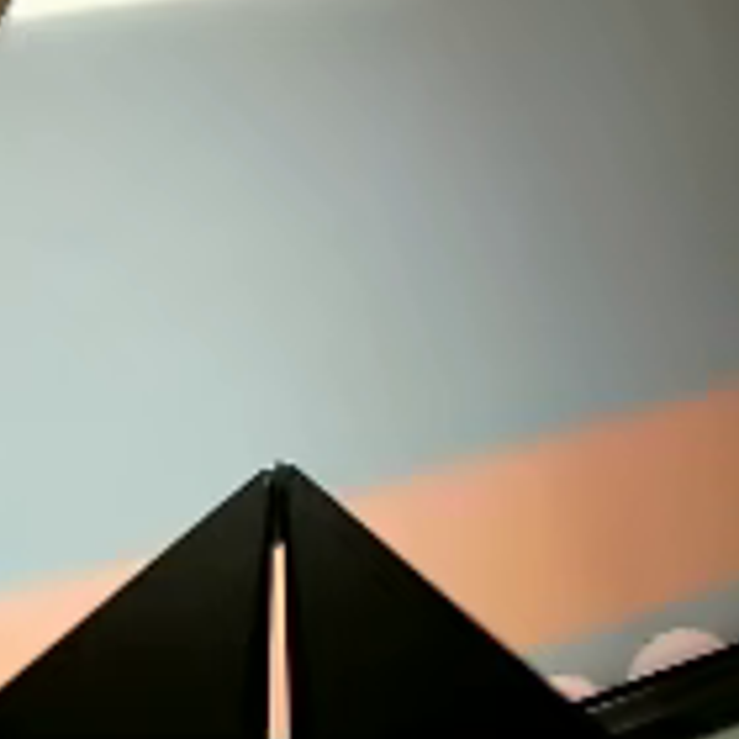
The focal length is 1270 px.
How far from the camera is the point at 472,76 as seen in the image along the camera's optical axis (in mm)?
490

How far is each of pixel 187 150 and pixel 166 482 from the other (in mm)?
119

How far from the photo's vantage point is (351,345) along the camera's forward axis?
465 mm

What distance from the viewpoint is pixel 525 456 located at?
0.487 m

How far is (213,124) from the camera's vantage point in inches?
17.85

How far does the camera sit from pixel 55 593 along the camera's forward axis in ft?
1.385

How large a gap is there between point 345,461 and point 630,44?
0.675 feet

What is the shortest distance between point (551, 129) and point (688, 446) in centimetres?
13.5

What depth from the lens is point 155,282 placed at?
0.442 metres

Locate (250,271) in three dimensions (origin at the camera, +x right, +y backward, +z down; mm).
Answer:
(-43, -454, -35)

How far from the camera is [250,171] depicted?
45.7 cm

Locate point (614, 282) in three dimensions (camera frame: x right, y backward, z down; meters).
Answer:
(0.095, -0.505, -0.034)

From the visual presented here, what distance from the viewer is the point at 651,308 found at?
510 millimetres

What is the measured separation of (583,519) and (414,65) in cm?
18.4

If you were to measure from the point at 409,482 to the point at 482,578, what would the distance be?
0.149 ft

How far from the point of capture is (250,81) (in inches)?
18.08

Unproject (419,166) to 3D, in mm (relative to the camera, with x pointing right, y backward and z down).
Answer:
(19, -480, -77)

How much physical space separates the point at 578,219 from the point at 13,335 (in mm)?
221
